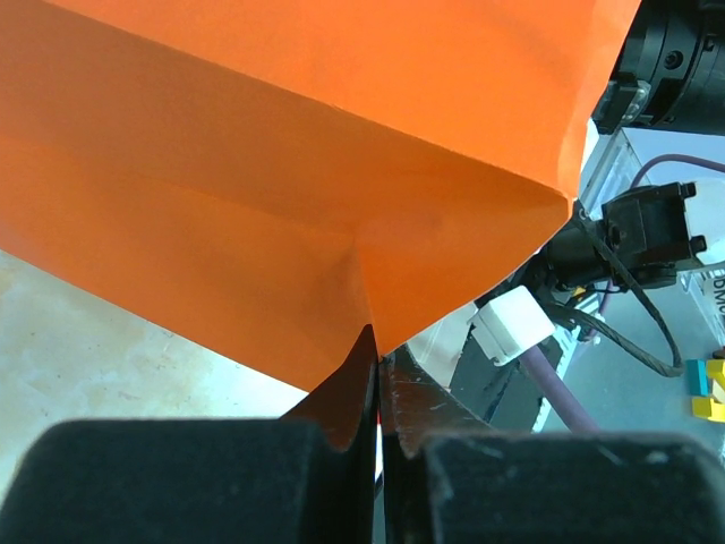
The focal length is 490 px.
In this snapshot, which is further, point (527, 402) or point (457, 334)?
point (527, 402)

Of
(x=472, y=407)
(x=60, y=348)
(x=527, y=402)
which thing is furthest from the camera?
(x=527, y=402)

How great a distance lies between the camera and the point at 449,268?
0.126 meters

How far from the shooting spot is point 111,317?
0.270m

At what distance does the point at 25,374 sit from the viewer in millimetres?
243

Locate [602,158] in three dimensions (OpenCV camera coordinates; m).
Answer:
(0.329, -0.157, 0.657)

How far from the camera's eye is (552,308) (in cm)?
49.3

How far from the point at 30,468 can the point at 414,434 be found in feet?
0.159

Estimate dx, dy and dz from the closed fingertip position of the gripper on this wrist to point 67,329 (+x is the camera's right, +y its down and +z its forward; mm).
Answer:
(-158, 10, 108)

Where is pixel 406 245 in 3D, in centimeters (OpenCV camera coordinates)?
(1.1, -0.7, 12.6)

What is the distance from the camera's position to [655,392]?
631 mm

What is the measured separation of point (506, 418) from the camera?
3.05 inches

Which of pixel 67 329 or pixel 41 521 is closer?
pixel 41 521

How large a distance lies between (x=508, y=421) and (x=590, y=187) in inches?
24.59

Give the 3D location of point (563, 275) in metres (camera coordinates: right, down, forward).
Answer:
(0.206, 0.004, 0.494)

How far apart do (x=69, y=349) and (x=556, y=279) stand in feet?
1.416

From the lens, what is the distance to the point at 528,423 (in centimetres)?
7.4

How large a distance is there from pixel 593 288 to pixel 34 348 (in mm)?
493

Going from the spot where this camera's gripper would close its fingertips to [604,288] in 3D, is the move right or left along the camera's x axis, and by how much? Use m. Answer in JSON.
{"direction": "right", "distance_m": 0.268}

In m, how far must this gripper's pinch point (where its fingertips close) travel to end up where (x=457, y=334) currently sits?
0.286

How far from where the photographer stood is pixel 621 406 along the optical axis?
0.572m

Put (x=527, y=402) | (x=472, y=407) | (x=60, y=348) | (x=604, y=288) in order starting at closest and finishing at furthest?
(x=472, y=407)
(x=60, y=348)
(x=527, y=402)
(x=604, y=288)

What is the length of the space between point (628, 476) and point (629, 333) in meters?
0.666

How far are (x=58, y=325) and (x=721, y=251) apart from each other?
1.522ft

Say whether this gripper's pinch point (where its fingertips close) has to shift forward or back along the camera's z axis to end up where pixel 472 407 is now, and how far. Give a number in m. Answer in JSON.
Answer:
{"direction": "back", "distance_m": 0.065}

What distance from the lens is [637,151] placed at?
0.720 meters
